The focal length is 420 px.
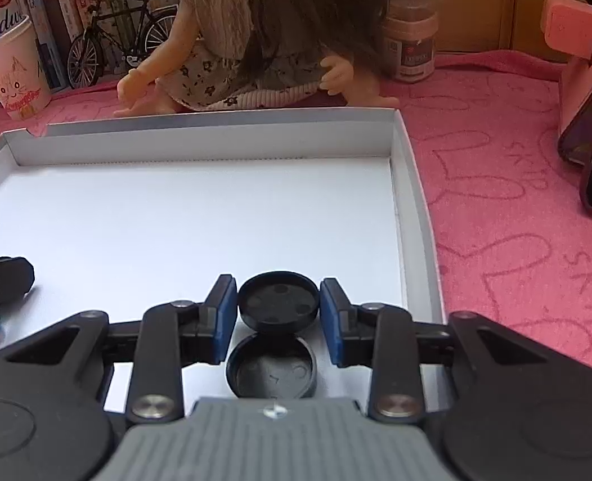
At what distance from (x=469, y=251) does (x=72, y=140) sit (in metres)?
0.270

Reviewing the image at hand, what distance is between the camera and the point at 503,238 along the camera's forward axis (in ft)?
0.657

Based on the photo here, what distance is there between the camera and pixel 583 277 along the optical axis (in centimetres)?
17.5

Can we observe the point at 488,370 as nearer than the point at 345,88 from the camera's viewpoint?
Yes

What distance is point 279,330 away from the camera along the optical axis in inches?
6.04

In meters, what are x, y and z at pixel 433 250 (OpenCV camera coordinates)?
(0.052, 0.005, 0.155)

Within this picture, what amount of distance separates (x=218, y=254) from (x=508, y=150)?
198mm

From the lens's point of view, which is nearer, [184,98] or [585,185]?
[585,185]

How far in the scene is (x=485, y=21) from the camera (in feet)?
1.063

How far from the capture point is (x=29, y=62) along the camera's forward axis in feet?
1.104

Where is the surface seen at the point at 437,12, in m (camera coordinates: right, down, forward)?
(0.122, -0.188, 0.300)

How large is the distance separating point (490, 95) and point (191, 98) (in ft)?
0.814

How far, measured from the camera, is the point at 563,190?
8.61 inches

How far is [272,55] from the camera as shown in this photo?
0.282 m

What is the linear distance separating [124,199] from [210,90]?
0.412 feet

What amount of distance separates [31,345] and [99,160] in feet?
0.771

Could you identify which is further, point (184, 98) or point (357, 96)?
point (184, 98)

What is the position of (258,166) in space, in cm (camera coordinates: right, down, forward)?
(-2.3, -4.6, 25.6)

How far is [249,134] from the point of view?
0.252 m

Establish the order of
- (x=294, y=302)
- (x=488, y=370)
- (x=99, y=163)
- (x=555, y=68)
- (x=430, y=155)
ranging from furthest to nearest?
(x=555, y=68)
(x=99, y=163)
(x=430, y=155)
(x=294, y=302)
(x=488, y=370)

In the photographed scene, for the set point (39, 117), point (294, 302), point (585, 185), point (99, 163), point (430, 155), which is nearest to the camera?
point (294, 302)

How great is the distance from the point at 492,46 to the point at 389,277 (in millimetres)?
290

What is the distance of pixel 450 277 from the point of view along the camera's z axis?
18.9 centimetres
